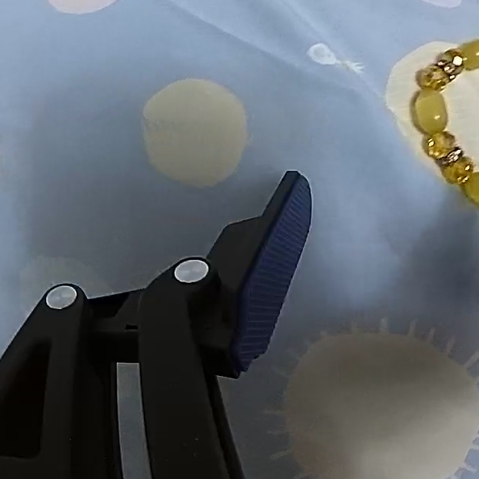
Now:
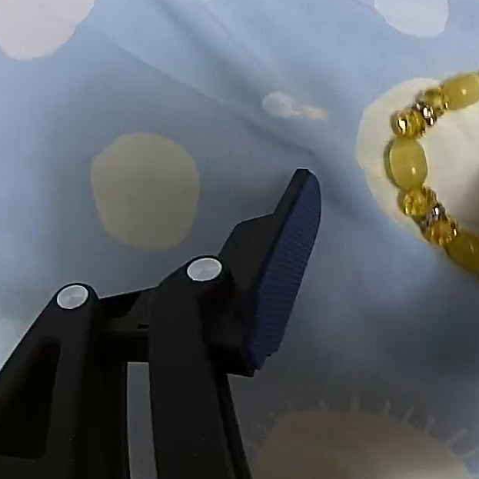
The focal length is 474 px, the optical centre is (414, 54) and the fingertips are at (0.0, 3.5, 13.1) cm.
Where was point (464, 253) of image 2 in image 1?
[478, 191]
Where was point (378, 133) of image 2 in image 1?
[405, 85]
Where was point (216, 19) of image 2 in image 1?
out of view
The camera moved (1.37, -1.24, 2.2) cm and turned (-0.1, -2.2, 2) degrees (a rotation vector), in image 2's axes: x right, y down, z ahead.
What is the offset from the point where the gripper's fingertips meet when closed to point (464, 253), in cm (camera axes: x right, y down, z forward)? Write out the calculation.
Match in image 1: (478, 191)
Lens distortion: too large to triangulate
Depth ≈ 12.2 cm
Right of the camera ≈ 1.4 cm
Down from the camera ≈ 5.5 cm
From the fingertips = (right, down, depth) - fingertips = (1.4, 5.5, 12.2) - (0.0, 3.5, 13.1) = (1.4, 2.0, -0.9) cm
Would the fingertips close on that exact spot? maybe
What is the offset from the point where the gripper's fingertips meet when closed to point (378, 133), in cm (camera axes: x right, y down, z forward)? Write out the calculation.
Match in image 1: (405, 85)
Lens distortion: small
Corrected for the turn = (405, 85) rotated by (0.1, 2.2, -2) degrees = (424, 84)
Parallax in y = 84 - 133 = -49 px
Pixels from centre = 84 - 54 = 30 px
Depth = (focal length · move down - pixels from centre · move ahead) / parallax = (474 · (-1.24) - 30 · 2.2) / (-49) = (-587.76 - 66) / (-49) = -653.76 / (-49) = 13.3 cm
Right of the camera = (x - centre x) · depth / focal length = (378 - 414) · 13.3 / 474 = -1.0 cm
Down from the camera = (y - centre y) · depth / focal length = (133 - 54) · 13.3 / 474 = 2.2 cm
From the fingertips = (right, down, depth) - fingertips = (-1.0, 2.2, 13.3) - (0.0, 3.5, 13.1) = (-1.0, -1.3, 0.2) cm
Would the fingertips close on that exact spot? maybe
